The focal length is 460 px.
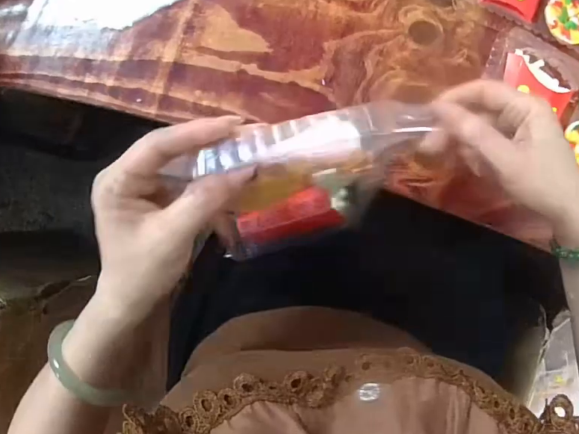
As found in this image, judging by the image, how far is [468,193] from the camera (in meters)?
0.384

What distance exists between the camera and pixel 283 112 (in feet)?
1.283

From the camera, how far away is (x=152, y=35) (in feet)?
1.286

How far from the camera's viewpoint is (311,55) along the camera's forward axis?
15.35 inches

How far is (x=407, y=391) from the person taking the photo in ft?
0.694

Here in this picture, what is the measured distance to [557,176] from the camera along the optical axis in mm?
255

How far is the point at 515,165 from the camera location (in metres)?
0.263
